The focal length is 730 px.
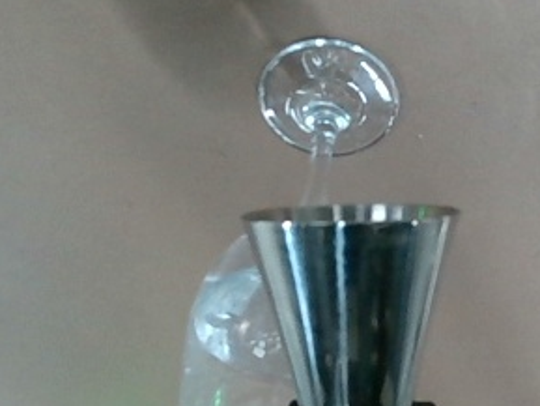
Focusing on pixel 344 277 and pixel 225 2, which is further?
pixel 225 2

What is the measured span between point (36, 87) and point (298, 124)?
13.0 cm

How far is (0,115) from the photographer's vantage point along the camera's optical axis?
1.314 ft

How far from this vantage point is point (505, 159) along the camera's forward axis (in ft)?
1.21

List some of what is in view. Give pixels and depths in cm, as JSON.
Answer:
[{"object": "silver hourglass measure", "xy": [350, 309], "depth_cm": 12.1}]

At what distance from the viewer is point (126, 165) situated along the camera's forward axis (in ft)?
1.35

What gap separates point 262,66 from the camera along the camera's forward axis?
0.35 metres

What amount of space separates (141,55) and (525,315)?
28.5cm

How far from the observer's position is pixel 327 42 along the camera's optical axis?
0.34m

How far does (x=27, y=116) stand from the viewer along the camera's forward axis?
1.309 feet

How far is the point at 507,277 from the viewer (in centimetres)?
43.3

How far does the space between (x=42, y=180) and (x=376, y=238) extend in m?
0.34

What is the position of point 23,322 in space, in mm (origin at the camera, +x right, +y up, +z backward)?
(-164, -81, -531)

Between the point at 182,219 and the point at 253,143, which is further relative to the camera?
the point at 182,219

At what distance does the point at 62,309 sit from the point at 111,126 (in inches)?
6.80

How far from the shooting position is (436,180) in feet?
1.27

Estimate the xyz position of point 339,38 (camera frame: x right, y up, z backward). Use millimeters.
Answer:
(32, 76, -335)

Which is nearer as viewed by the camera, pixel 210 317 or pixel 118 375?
pixel 210 317
